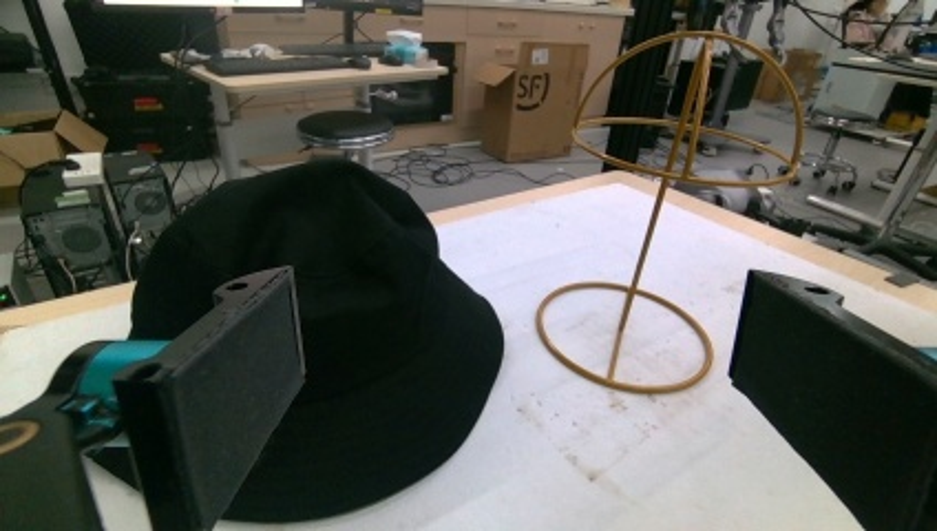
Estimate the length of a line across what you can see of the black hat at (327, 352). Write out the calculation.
Real span ~ 20.8 cm
Opposite edges: (237, 182), (399, 487)
Apparent span = sqrt((399 - 237)**2 + (487 - 182)**2) = 345 px
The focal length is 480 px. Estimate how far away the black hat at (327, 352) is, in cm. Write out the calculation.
Distance from the camera = focal length * real span / apparent span = 480 * 20.8 / 345 = 28.9 cm
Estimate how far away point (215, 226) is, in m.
0.270
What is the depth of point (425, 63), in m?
1.752
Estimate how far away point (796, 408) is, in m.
0.082
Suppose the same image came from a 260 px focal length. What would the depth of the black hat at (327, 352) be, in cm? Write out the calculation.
Distance from the camera = focal length * real span / apparent span = 260 * 20.8 / 345 = 15.7 cm
